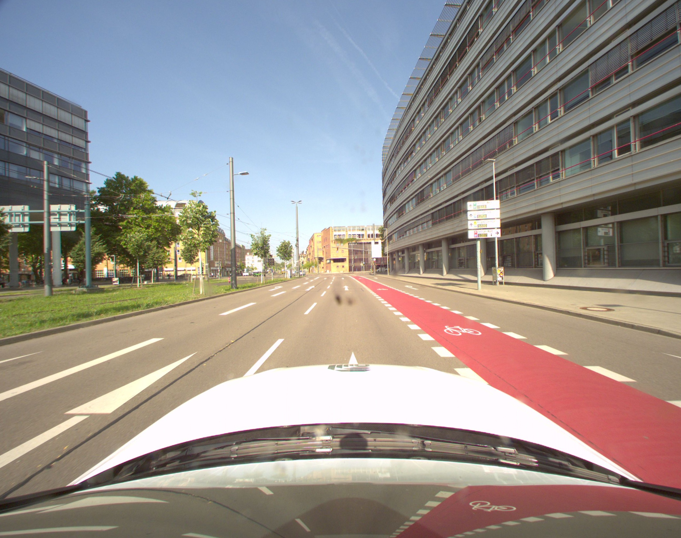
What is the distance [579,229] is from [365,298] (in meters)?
12.5

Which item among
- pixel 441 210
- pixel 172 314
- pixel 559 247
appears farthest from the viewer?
pixel 441 210

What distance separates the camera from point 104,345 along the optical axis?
528 cm

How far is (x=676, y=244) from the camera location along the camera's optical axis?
10.6m

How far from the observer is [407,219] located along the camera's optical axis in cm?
3566

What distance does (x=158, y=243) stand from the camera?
5057 cm

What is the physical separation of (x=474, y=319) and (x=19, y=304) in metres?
23.2

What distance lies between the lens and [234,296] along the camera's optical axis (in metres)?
14.7

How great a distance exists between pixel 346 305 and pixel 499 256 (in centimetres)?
1545

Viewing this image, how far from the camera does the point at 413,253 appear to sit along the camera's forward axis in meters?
36.9

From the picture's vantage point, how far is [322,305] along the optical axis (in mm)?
10814

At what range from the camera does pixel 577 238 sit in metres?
14.1

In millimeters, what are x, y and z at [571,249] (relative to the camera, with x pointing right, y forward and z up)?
(12731, 14365, 982)

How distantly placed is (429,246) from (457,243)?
6.63 metres

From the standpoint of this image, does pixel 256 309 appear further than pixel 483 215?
No

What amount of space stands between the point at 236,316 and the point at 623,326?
10673 millimetres

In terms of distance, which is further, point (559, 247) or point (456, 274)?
point (456, 274)

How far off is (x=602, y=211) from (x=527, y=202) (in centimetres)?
350

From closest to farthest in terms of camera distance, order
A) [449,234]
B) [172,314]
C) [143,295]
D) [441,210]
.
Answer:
1. [172,314]
2. [143,295]
3. [449,234]
4. [441,210]

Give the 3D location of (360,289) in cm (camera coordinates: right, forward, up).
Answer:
(116, 1881, -162)

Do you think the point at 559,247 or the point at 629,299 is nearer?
the point at 629,299

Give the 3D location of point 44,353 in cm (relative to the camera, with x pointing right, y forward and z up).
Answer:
(-553, 468, -156)

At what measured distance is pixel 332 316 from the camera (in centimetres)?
808
